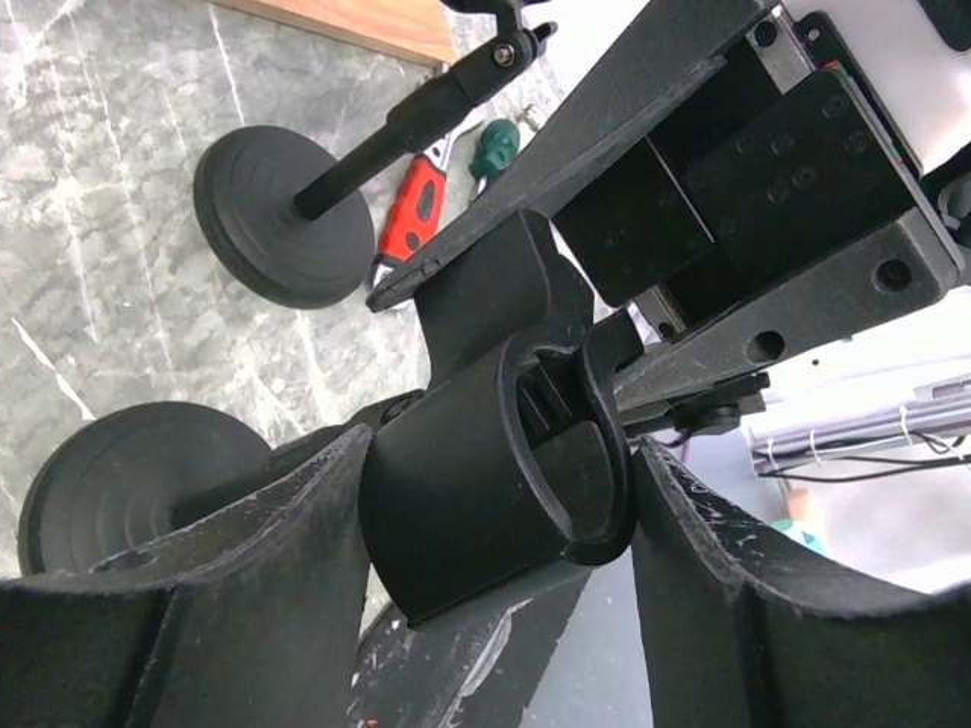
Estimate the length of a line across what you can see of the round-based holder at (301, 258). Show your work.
Actual size ≈ 10.7 cm
Opposite edges: (223, 136), (342, 297)
Size in the image = √((342 − 223)² + (297 − 136)²) = 200 px
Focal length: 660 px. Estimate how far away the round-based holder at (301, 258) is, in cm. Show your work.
Depth = focal length × actual size / size in the image = 660 × 10.7 / 200 = 35.3 cm
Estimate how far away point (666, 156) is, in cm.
19.0
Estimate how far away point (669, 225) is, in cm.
19.7
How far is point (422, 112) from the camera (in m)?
0.302
